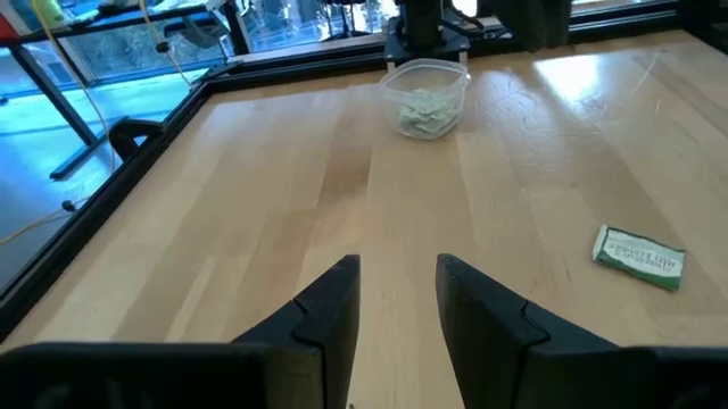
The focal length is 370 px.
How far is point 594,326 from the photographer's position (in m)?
0.229

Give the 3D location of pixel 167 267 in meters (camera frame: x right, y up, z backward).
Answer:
(-0.184, -0.055, -0.336)

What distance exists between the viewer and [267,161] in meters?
0.445

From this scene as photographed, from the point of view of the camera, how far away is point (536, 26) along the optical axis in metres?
0.213

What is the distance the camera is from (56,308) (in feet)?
1.052

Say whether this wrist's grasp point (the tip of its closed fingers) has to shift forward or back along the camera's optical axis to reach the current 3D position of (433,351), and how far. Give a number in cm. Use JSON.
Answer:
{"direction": "forward", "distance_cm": 12.5}

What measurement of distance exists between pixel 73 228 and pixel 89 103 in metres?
3.588

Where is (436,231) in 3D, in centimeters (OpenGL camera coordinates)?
(5.8, -2.0, -31.3)

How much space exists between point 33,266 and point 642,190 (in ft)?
1.837

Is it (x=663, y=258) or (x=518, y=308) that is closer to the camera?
(x=518, y=308)

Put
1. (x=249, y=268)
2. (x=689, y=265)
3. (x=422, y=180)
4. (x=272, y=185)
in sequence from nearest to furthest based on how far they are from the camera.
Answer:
(x=689, y=265) → (x=249, y=268) → (x=422, y=180) → (x=272, y=185)

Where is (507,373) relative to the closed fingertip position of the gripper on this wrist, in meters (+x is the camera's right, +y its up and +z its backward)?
(0.016, -0.012, 0.041)

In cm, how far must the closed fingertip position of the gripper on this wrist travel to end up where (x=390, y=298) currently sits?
16.8

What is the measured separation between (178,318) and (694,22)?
28.26 inches

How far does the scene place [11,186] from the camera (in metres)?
2.469

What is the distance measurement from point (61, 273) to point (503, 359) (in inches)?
17.10

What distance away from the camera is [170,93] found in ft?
10.299

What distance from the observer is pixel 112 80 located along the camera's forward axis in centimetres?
342.6

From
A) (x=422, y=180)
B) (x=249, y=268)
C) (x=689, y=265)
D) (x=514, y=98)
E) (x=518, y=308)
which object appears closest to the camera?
(x=518, y=308)

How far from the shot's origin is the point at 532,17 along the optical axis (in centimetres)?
21.1

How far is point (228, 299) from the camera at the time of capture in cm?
29.6

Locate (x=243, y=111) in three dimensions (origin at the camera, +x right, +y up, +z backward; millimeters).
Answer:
(-191, 149, -567)

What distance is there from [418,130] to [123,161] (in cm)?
39.6

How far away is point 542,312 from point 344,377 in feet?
0.135

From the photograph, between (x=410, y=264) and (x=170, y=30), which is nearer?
(x=410, y=264)

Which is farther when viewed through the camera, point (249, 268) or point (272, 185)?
point (272, 185)

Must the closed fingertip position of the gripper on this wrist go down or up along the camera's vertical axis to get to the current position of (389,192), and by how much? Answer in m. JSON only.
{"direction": "up", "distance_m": 0.034}
